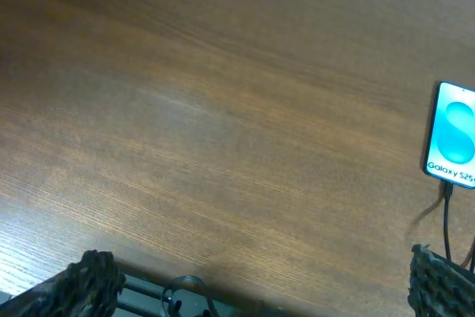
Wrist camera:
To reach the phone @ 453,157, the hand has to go right.
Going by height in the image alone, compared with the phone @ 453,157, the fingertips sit lower.
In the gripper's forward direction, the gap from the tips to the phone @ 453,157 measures 0.317 m.
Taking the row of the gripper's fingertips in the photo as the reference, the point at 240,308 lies below it.
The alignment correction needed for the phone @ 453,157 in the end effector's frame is 0.261 m to the right and 0.116 m down.
